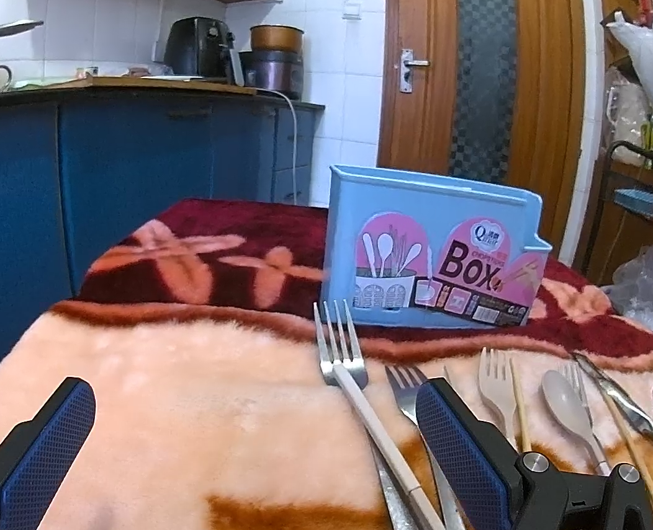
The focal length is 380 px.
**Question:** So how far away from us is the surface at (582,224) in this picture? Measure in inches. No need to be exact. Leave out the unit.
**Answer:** 49

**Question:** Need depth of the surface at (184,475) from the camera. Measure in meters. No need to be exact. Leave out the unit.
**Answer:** 0.14

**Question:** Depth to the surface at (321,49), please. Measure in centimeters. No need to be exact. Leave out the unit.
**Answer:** 150

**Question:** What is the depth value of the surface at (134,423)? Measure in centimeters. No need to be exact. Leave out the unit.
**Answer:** 16

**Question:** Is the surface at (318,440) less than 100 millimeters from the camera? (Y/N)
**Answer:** N

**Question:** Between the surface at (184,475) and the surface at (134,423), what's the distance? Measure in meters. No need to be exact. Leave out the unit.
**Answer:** 0.04

